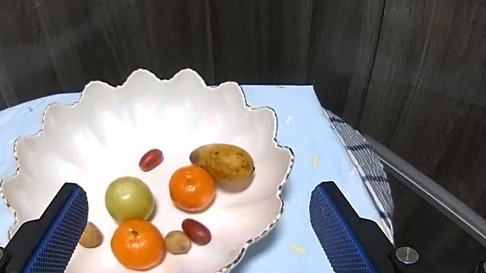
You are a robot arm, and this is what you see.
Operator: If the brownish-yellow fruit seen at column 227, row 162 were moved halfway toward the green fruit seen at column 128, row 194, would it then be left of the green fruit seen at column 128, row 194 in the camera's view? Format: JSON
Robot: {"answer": "no"}
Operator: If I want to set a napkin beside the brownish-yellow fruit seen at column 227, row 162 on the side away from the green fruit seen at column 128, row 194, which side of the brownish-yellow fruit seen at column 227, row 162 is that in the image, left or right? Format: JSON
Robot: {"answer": "right"}
